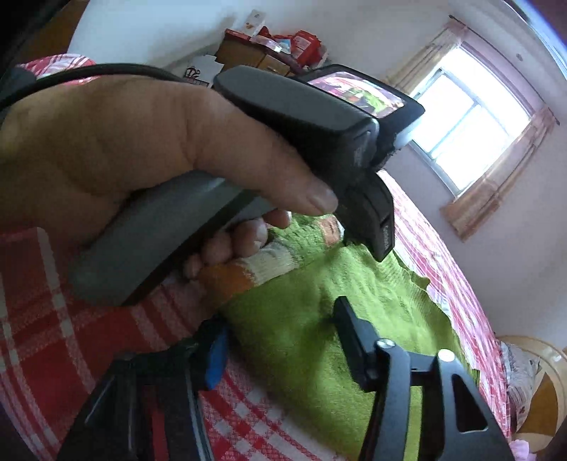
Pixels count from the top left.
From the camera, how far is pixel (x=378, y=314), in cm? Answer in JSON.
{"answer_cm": 15.0}
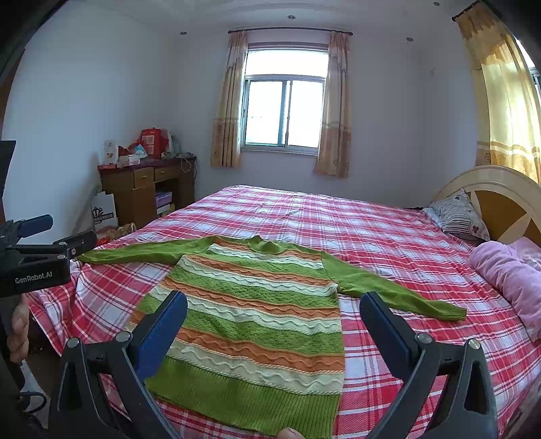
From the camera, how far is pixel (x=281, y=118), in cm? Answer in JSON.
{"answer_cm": 212.2}
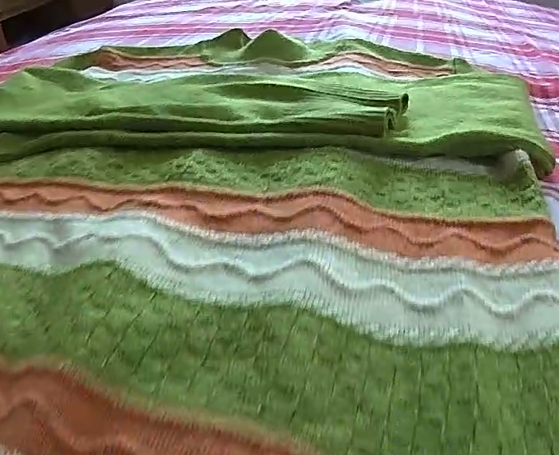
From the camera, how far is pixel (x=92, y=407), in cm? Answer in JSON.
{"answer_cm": 12.7}
